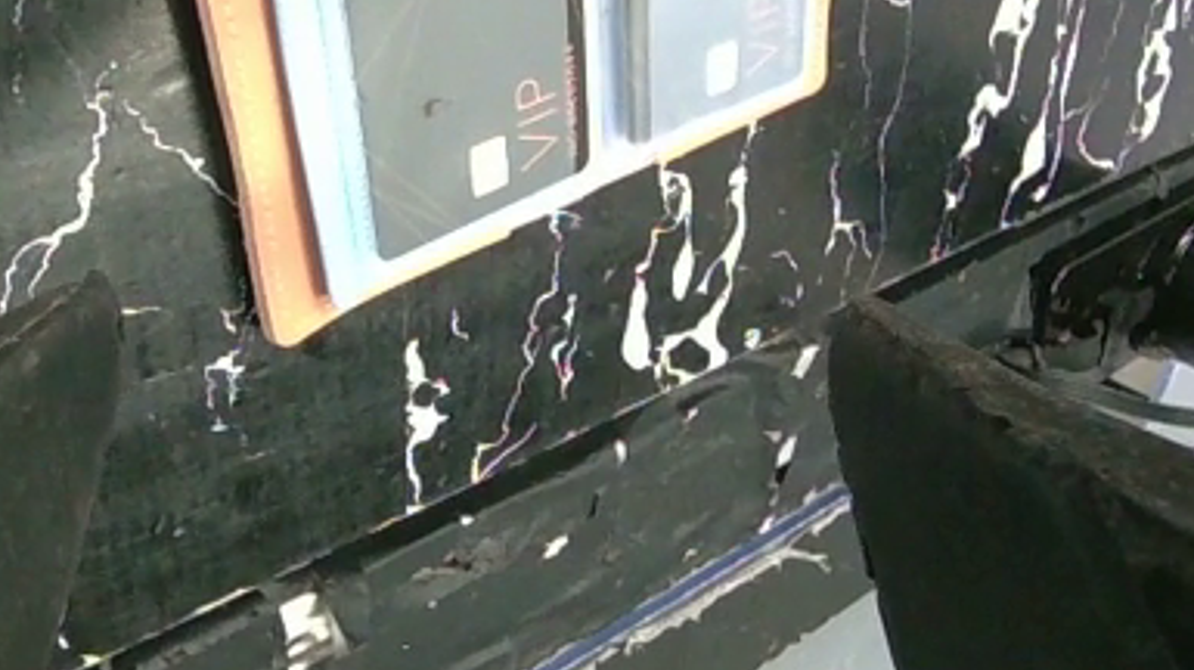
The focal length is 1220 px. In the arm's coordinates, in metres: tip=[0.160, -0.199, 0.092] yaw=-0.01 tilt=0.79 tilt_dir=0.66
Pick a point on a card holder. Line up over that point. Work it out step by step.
Card holder: at (221, 23)
Where the gripper would land: (187, 120)
Gap right in the image ≈ 0.004 m
Gap up in the image ≈ 0.019 m
Image right, in the arm's axes = (cos(yaw), sin(yaw)) = (cos(-0.01), sin(-0.01)) = (1.000, -0.010)
Image up, in the arm's axes = (-sin(yaw), cos(yaw)) = (0.010, 1.000)
Move = gap right * image right + gap up * image up = 0.004 * (1.000, -0.010) + 0.019 * (0.010, 1.000) = (0.004, 0.019) m
Goal = tip + move = (0.160, -0.199) + (0.004, 0.019) = (0.164, -0.180) m
Distance to move = sqrt(0.004^2 + 0.019^2) = 0.019 m
Lined up before the move (within 0.02 m)? 0.019 < 0.02, so yes
